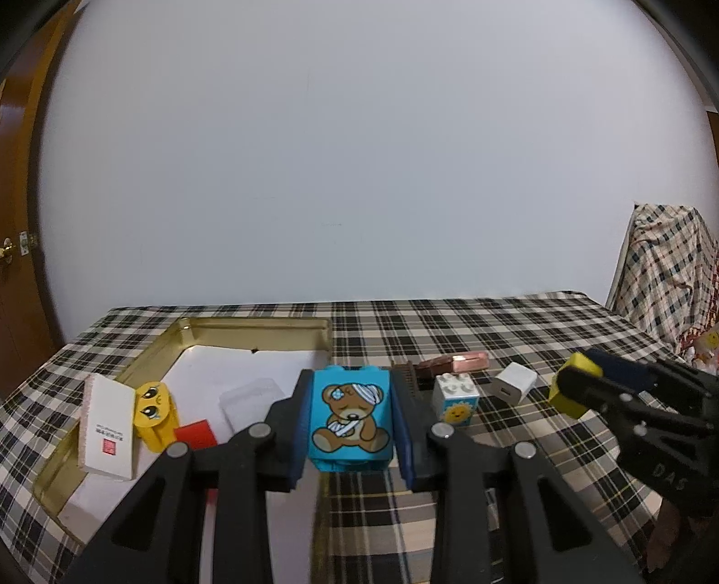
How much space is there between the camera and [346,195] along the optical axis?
43.5 cm

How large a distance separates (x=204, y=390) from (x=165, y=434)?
79mm

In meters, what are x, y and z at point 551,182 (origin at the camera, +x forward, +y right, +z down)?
(0.454, 0.407, -0.237)

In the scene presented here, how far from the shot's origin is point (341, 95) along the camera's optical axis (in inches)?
14.78

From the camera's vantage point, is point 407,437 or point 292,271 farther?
point 292,271

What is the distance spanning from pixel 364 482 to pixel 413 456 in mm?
124

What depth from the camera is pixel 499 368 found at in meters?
0.289

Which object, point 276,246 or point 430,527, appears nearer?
point 430,527

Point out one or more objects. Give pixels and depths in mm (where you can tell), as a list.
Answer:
- yellow face block [154,415]: 153 mm
- white box [108,429]
- tin [250,336]: 306 mm
- blue block [351,418]: 95 mm
- checked table [518,324]: 403 mm

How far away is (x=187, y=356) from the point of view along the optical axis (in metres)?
0.281

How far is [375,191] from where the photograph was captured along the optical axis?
0.437 meters

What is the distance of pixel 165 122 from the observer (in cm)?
34.4

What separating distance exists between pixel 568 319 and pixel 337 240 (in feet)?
1.496

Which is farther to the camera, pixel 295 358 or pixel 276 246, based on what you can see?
pixel 276 246

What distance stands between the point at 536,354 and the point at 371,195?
1.137 feet

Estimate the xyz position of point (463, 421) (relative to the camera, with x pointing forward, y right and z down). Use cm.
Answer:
(20.3, 8.8, 10.7)

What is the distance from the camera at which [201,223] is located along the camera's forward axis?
0.418 metres

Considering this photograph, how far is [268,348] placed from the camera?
31.0 centimetres
